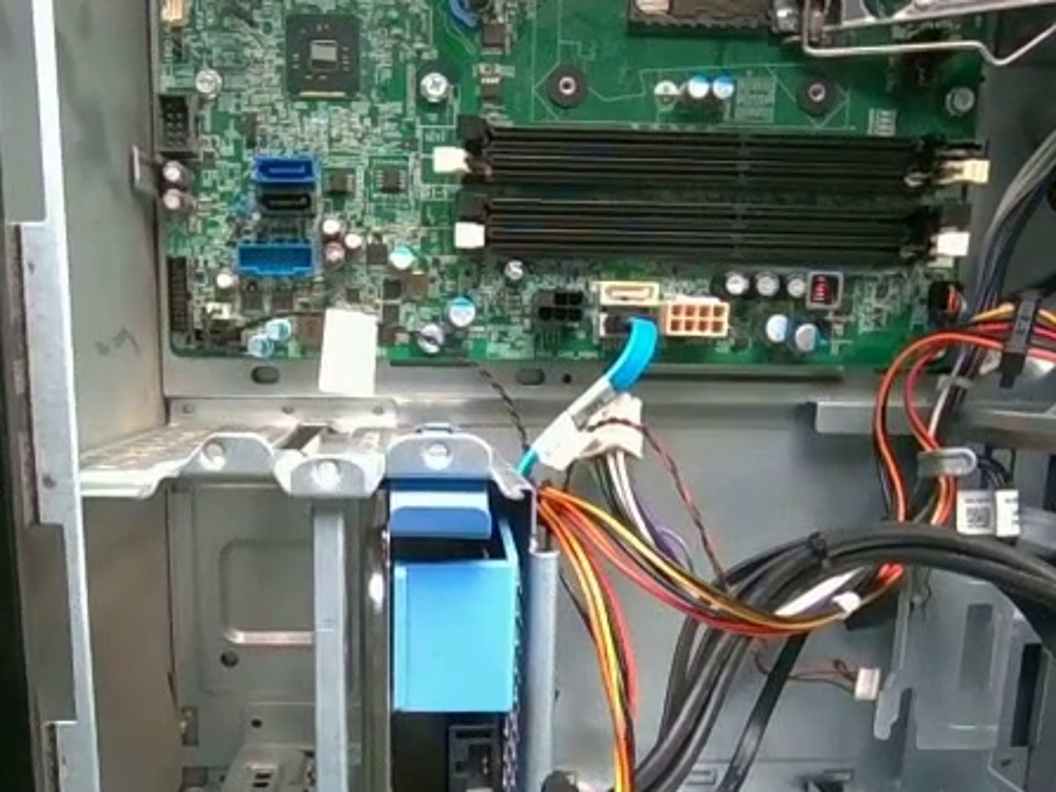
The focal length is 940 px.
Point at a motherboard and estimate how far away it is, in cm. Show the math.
Position in the image: (492, 152)
Edges: (161, 159), (979, 159)
Size in the image = 979 - 161 = 818 px
True size ≈ 23.9 cm
Depth = focal length * true size / size in the image = 940 * 23.9 / 818 = 27.5 cm
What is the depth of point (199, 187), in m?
0.280
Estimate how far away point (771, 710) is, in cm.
32.4
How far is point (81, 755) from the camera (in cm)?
15.2
